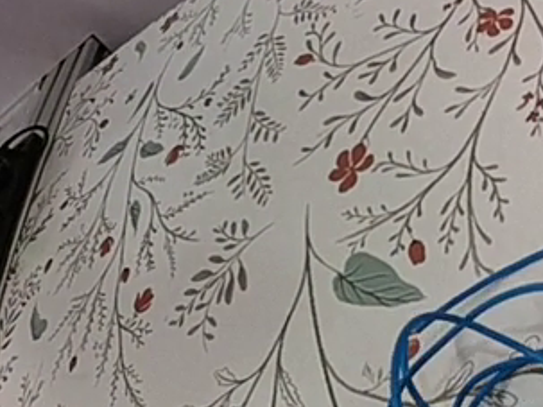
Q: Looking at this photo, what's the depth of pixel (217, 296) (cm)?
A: Pixel (217, 296) sits about 22.2 centimeters away.
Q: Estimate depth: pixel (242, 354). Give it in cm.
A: It's 19.9 centimeters away.
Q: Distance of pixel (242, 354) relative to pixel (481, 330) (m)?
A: Looks like 0.085 meters.
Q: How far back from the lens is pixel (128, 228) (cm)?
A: 29.1 centimeters.
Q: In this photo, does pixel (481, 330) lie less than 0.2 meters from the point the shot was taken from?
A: Yes.
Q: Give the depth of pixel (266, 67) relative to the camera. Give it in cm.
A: 29.1 centimeters or so.
